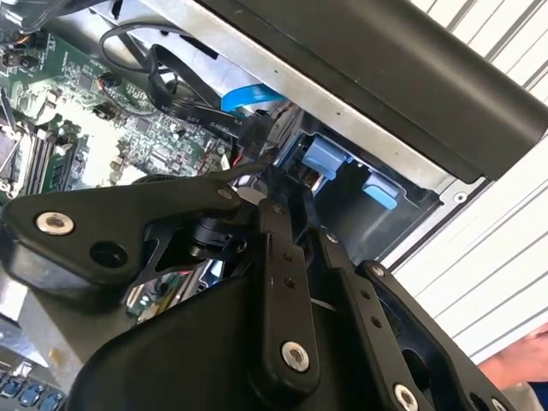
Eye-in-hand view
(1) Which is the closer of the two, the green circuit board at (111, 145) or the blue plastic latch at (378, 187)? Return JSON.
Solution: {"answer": "blue plastic latch"}
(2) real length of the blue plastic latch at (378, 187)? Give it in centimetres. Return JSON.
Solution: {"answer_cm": 1.6}
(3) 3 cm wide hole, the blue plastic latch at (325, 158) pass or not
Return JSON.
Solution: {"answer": true}
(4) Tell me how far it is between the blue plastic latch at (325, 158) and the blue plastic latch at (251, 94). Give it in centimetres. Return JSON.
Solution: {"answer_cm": 4.2}
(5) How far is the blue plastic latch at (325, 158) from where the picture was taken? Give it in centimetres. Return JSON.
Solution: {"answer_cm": 15.1}
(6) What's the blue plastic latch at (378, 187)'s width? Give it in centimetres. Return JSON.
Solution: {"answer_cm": 1.1}
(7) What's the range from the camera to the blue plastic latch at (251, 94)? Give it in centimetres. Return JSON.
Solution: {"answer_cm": 14.0}
